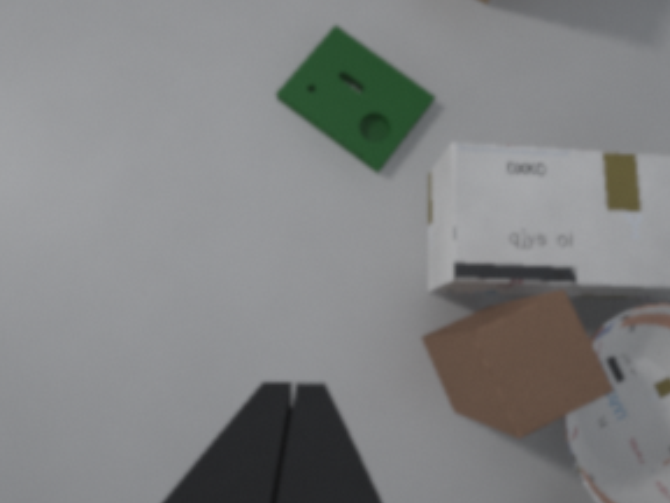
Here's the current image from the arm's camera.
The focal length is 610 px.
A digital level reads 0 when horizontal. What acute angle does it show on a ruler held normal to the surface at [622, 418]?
90 degrees
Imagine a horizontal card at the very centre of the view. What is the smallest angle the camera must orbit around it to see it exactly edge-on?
80 degrees
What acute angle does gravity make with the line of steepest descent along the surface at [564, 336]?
90 degrees
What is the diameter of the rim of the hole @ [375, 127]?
17 millimetres
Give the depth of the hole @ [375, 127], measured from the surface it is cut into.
7 millimetres
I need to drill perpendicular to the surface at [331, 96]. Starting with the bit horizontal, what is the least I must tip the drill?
90 degrees
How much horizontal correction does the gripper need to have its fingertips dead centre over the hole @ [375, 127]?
134 millimetres
